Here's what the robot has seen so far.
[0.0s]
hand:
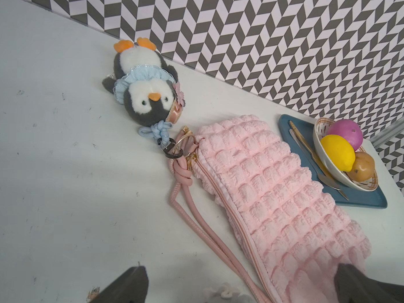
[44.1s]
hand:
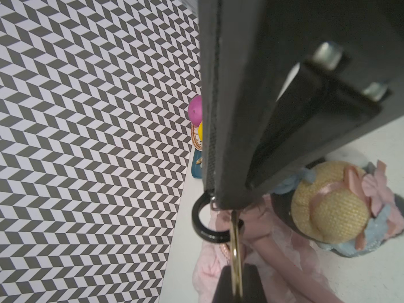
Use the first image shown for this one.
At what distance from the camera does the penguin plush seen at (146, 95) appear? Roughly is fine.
0.25 m
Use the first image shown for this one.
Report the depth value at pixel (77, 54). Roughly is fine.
0.33 m
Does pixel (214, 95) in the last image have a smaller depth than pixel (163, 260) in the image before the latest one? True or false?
true
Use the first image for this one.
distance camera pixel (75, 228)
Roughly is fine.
0.20 m
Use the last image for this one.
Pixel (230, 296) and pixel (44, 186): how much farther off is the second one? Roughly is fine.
0.41 m
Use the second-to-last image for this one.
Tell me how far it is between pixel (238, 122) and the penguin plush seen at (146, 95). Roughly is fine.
0.16 m
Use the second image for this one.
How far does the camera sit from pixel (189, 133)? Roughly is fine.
0.67 m
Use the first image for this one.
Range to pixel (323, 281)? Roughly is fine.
0.22 m
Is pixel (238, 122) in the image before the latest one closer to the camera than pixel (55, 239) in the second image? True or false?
true
